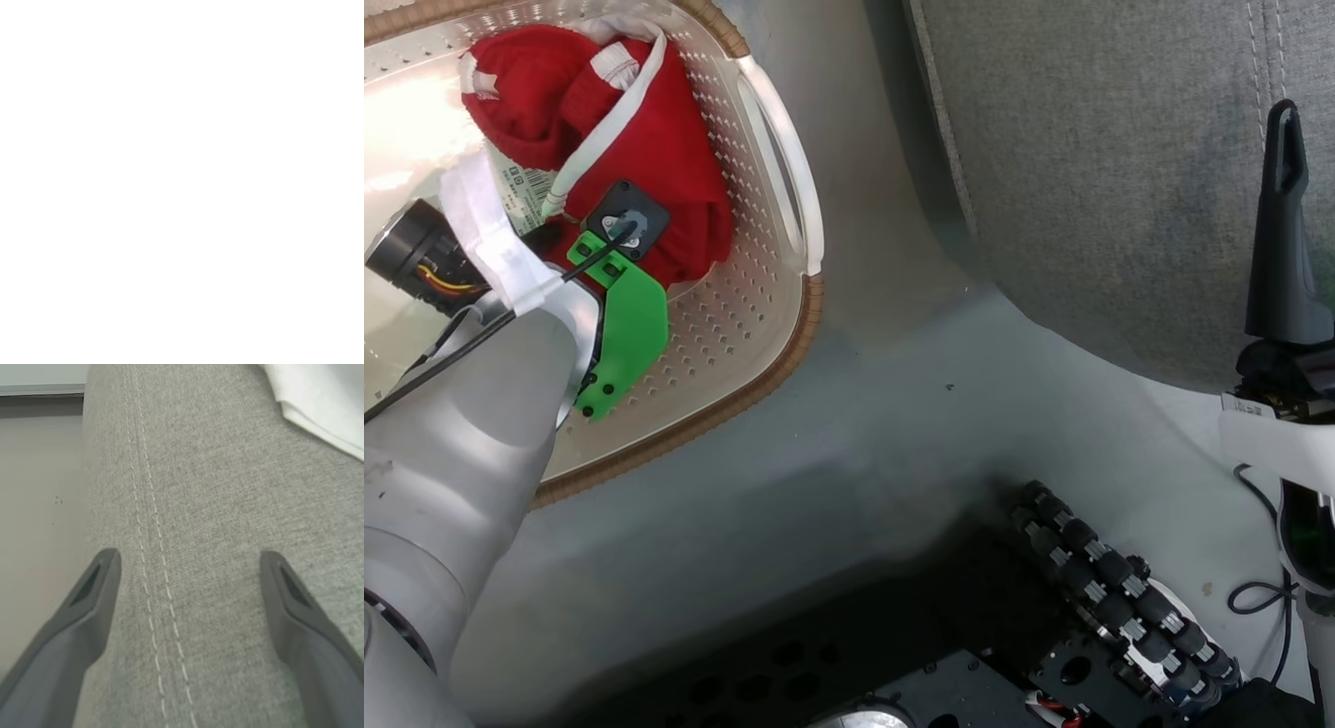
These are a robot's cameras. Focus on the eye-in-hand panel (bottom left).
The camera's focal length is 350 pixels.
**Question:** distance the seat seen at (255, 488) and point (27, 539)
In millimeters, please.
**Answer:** 474 mm

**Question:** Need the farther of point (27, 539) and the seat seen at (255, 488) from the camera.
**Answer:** point (27, 539)

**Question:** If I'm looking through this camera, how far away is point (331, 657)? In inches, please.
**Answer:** 2.9 in

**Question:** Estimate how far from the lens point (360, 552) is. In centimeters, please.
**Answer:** 10.4 cm

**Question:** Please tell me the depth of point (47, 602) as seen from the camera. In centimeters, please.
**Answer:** 46.3 cm

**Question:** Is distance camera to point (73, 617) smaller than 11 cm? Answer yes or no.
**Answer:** yes

